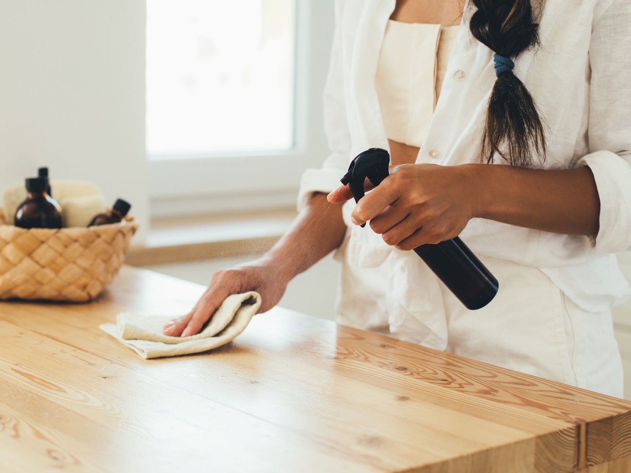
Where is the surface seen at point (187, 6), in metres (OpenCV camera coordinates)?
(-0.31, -0.56, 2.07)

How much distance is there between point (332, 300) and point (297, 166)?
38cm

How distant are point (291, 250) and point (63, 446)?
1.74 ft

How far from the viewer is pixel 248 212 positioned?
2229 millimetres

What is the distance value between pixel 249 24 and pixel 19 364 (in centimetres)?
147

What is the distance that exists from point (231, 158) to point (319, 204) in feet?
3.18

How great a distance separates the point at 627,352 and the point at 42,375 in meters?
1.57

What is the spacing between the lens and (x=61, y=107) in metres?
1.67

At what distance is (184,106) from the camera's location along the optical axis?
6.92ft

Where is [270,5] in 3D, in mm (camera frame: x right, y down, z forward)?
(-119, -603, 2233)

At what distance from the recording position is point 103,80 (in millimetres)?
1720

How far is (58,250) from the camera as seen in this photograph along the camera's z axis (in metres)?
1.18

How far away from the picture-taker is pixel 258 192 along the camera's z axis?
225cm

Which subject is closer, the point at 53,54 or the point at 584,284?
the point at 584,284

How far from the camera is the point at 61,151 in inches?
66.3

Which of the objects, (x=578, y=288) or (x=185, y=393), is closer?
(x=185, y=393)

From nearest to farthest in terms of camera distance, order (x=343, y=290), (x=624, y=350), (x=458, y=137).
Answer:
(x=458, y=137) < (x=343, y=290) < (x=624, y=350)

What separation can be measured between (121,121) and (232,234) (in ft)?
1.14

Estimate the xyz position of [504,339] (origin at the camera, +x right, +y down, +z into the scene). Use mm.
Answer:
(226, 124, 1034)

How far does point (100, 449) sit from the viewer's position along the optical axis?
0.67 meters

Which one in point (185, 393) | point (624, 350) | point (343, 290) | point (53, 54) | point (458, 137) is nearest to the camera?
point (185, 393)

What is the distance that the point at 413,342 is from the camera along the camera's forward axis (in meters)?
1.08

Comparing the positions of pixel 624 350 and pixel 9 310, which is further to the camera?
pixel 624 350
